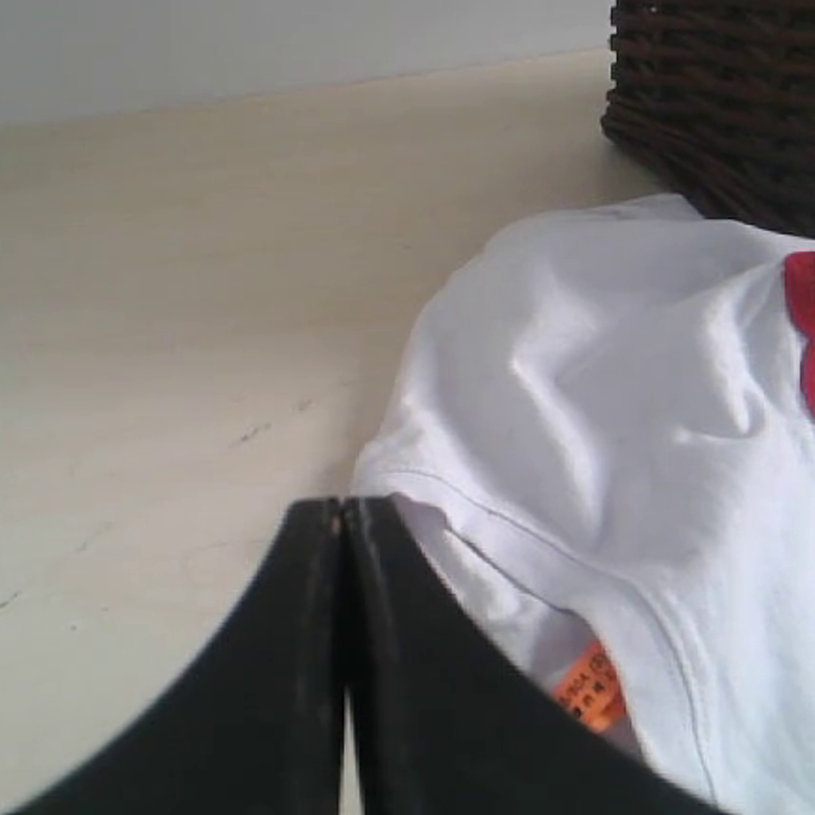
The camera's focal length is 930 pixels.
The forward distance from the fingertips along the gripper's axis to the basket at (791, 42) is 30 centimeters.
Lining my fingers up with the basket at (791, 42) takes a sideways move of 19 centimeters to the right.
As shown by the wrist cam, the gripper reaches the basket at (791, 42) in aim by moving up.
